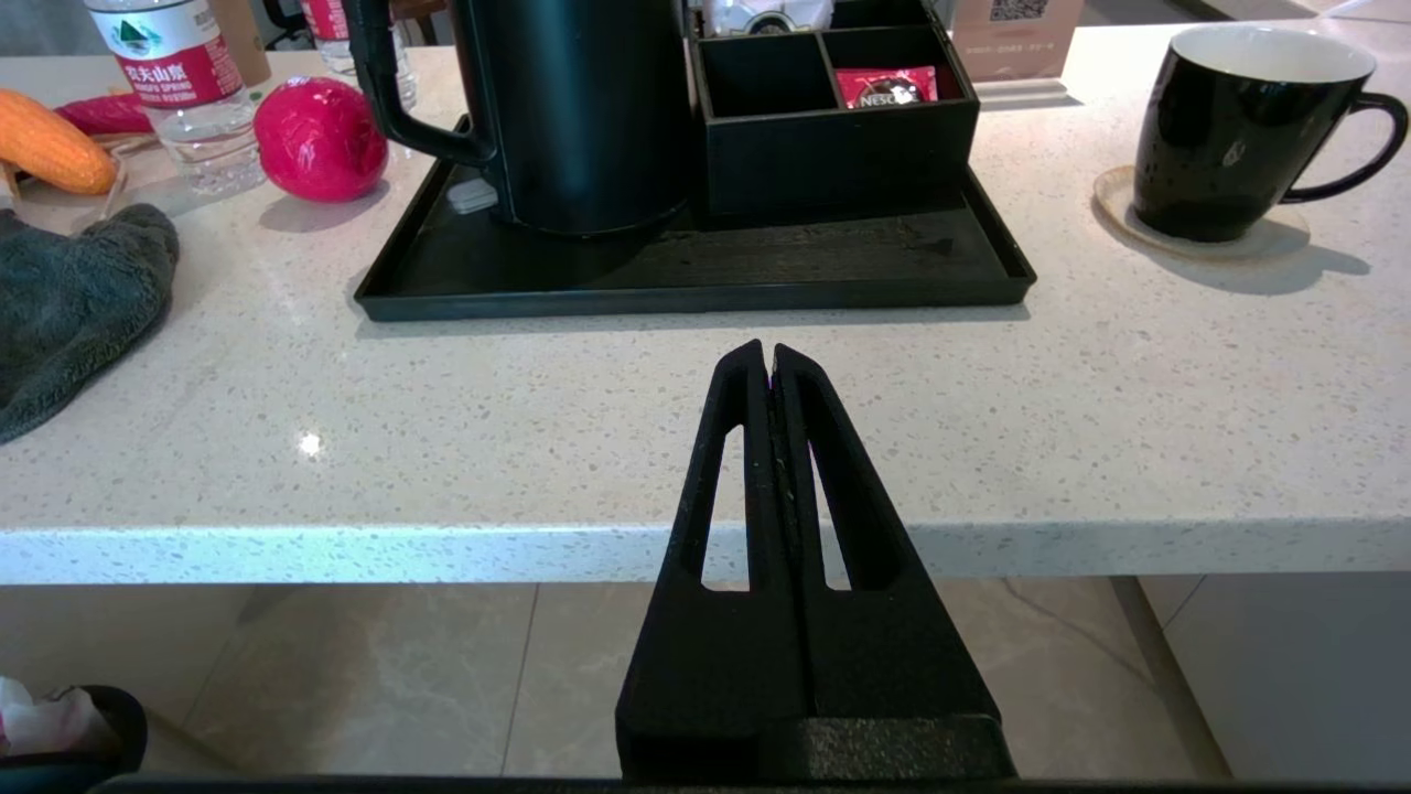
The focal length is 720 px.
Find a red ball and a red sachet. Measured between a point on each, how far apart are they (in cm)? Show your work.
Red ball: pixel (321, 139), depth ≈ 43.8 cm
Red sachet: pixel (874, 86), depth ≈ 46.5 cm
Difference in the image plane ≈ 35.0 cm
Depth difference = 46.5 − 43.8 = 2.7 cm
Distance = √(difference in the image plane² + depth difference²) = √(35.0² + 2.7²) = 35.1 cm
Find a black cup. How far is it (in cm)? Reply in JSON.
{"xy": [1257, 92], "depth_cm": 35.0}
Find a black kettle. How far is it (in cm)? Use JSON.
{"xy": [575, 141], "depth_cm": 39.7}
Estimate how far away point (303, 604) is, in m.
1.222
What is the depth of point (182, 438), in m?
0.332
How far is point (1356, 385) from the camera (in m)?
0.327
